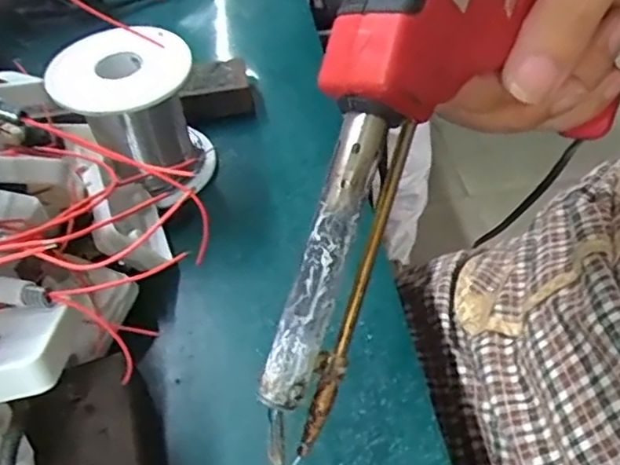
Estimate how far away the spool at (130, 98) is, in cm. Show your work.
Edges: (45, 69), (217, 156)
Actual size ≈ 9.5 cm
Apparent size = √((217 − 45)² + (156 − 69)²) = 193 px
Focal length ≈ 610 px
Depth = focal length × actual size ÷ apparent size = 610 × 9.5 ÷ 193 = 30.0 cm
